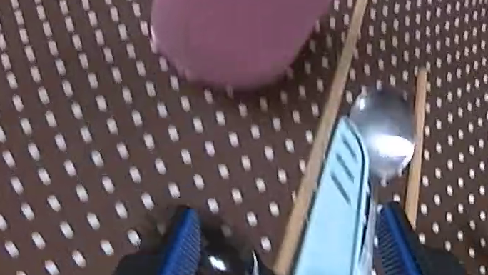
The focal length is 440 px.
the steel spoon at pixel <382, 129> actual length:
4.4 centimetres.
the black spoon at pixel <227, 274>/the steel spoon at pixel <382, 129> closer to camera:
The black spoon.
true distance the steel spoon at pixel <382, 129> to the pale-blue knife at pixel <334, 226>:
5.5 centimetres.
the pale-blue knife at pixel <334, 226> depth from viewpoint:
18.4 centimetres.
